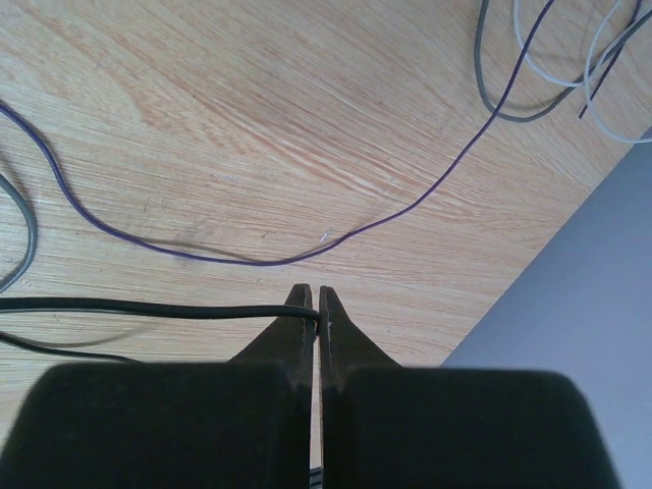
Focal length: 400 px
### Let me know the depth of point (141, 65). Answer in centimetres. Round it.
~13 centimetres.

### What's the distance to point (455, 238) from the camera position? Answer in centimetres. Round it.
~28 centimetres.

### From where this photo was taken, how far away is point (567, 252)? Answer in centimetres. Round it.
~41 centimetres.

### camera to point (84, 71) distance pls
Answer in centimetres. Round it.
~13 centimetres.

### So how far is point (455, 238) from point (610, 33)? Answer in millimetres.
~145 millimetres.

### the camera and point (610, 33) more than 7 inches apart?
Yes.

